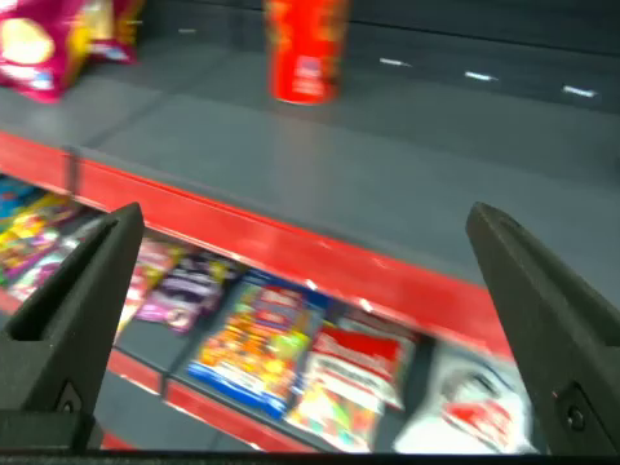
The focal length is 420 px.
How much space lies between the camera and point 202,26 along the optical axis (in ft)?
1.897

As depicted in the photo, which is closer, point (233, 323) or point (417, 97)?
point (417, 97)

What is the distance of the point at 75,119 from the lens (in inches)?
16.14

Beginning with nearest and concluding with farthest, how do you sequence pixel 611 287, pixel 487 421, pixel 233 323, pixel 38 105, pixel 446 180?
pixel 611 287
pixel 446 180
pixel 38 105
pixel 487 421
pixel 233 323

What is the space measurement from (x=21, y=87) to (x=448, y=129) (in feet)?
1.532

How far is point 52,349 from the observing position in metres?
0.071

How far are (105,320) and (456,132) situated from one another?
39.8 centimetres

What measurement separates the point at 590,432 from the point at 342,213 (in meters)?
0.247

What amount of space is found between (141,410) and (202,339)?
0.474 meters

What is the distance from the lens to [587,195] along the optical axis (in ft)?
1.171

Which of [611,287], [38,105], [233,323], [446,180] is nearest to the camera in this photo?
[611,287]

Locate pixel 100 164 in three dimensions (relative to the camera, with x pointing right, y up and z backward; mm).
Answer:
(-185, 60, -355)

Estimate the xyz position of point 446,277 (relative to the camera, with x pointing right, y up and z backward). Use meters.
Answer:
(0.087, -0.029, -0.280)

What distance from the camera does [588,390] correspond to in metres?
0.078

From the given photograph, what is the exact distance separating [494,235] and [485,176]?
0.279 m

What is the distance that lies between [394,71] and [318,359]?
423mm

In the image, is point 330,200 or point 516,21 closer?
point 330,200

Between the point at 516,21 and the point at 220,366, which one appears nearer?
the point at 516,21

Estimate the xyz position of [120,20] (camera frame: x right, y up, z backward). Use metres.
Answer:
(-0.244, 0.274, -0.521)

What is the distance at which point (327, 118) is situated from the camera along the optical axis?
1.424 feet

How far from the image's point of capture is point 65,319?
0.077m

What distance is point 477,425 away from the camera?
59.0 cm

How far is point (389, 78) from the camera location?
51.5cm
